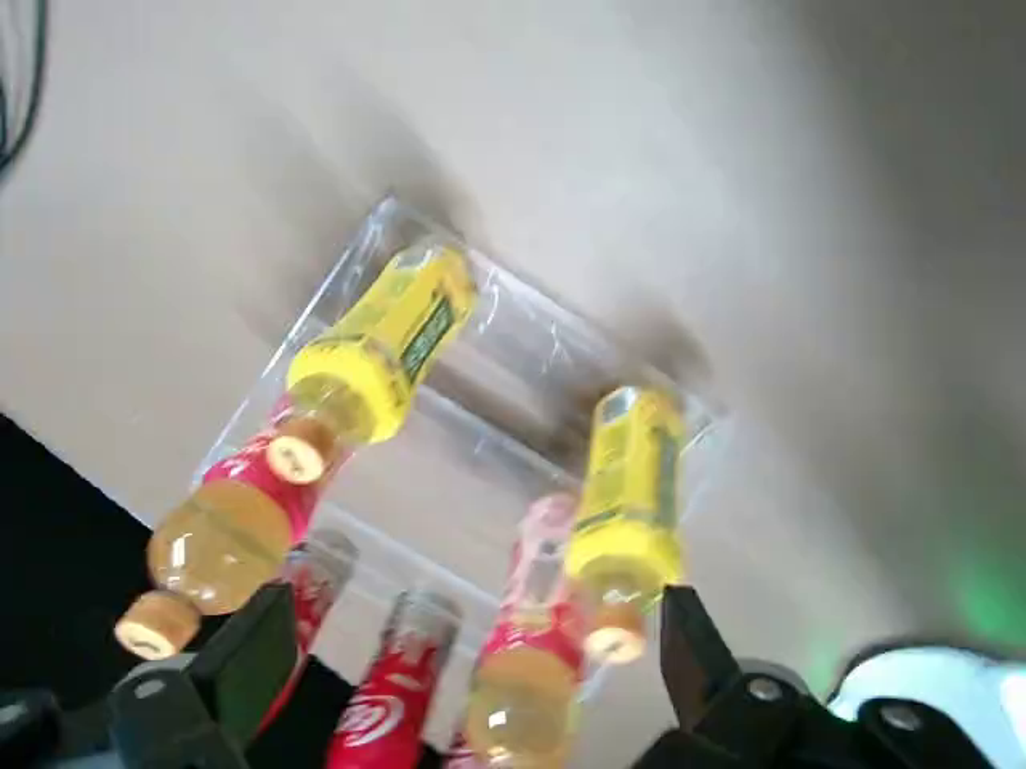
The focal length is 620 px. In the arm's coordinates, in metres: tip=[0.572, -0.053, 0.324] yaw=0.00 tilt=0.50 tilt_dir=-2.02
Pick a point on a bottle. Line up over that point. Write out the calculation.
Bottle: at (626, 545)
Where the gripper would land: (620, 212)
Gap right in the picture ≈ 0.032 m
Gap up in the picture ≈ -0.139 m
Picture right, in the arm's axes = (cos(yaw), sin(yaw)) = (cos(0.00), sin(0.00)) = (1.000, 0.000)
Picture up, in the arm's axes = (-sin(yaw), cos(yaw)) = (0.000, 1.000)
Move = gap right × picture right + gap up × picture up = 0.032 × (1.000, 0.000) + (-0.139) × (0.000, 1.000) = (0.032, -0.139) m
New position = tip + move = (0.572, -0.053) + (0.032, -0.139) = (0.604, -0.192) m
Length of the move = √(0.032² + (-0.139)²) = 0.143 m
Lined up before the move (within 0.02 m)? 0.143 ≥ 0.02, so no
